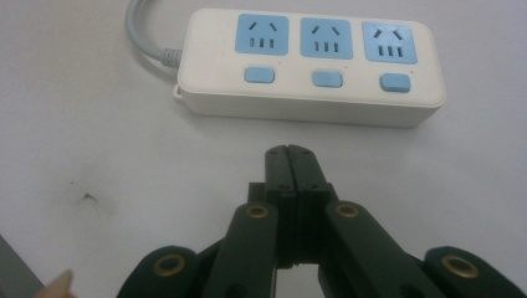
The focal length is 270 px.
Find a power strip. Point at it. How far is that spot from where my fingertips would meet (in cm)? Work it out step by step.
Where the fingertips would meet: pixel (284, 169), depth ≈ 11.2 cm
Power strip: pixel (311, 65), depth ≈ 16.9 cm
Forward = object depth − fingertip depth = 16.9 − 11.2 = 5.7 cm
Right of the fingertips ≈ 2.2 cm
Down from the fingertips ≈ -6.2 cm
Straight-line distance = √(forward² + right² + down²) = √(5.7² + 2.2² + (-6.2)²) = 8.7 cm
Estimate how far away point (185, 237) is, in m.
0.158
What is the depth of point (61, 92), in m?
0.192
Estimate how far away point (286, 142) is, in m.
0.183
